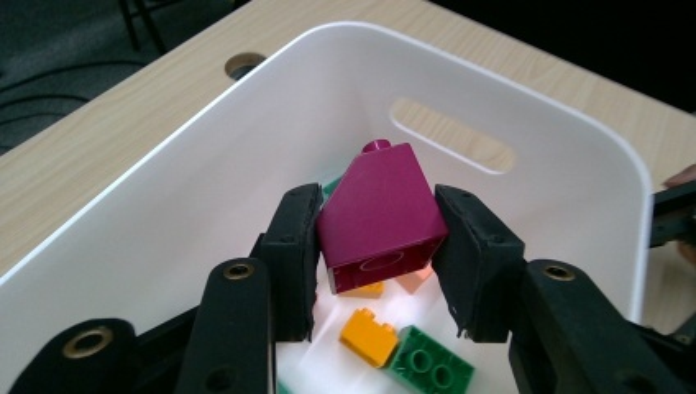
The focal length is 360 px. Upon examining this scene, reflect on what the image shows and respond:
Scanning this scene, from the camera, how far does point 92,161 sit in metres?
0.315

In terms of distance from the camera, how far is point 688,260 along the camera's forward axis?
0.813 feet

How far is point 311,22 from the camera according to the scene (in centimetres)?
44.4

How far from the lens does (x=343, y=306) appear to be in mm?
258

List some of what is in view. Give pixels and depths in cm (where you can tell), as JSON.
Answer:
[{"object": "loose bricks", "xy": [406, 348], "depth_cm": 22.4}, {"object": "magenta brick", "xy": [380, 222]}]

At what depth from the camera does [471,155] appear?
1.139 feet

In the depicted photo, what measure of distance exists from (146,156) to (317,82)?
0.361 ft

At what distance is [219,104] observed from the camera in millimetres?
161

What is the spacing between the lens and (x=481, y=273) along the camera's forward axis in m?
0.074

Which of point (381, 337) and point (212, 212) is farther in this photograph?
point (381, 337)

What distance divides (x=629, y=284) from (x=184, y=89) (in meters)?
0.391

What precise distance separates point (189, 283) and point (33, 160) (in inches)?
8.93

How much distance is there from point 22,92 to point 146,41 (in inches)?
17.15

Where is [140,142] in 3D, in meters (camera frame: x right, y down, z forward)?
(-0.193, -0.052, 0.330)

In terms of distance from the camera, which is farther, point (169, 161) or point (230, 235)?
point (230, 235)

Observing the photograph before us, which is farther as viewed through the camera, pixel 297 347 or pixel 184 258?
pixel 297 347

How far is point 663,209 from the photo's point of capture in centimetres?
22.0

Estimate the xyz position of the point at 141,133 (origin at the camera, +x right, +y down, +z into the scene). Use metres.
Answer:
(-0.195, -0.060, 0.335)
